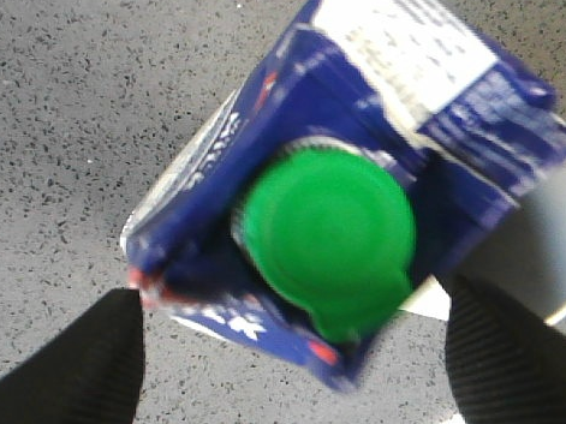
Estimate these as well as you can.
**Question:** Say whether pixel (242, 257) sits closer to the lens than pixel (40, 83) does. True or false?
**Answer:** True

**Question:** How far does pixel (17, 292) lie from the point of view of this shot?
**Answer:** Approx. 28.5 cm

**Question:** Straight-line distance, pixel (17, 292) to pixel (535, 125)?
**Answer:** Approx. 25.3 cm

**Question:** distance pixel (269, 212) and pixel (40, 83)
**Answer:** Approx. 22.8 cm

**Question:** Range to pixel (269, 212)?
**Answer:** Approx. 10.8 cm

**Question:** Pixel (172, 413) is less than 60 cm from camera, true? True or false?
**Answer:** True

